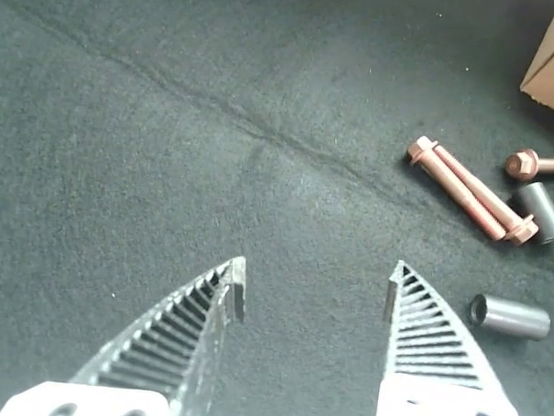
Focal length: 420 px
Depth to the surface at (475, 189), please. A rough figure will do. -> I'd estimate 247 millimetres.
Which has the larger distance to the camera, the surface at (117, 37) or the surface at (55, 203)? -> The surface at (117, 37) is further away.
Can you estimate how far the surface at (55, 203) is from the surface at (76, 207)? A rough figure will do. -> Roughly 11 millimetres.
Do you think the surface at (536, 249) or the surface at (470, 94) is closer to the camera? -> The nearer one is the surface at (536, 249).
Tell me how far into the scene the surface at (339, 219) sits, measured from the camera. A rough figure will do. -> The depth is 238 millimetres.
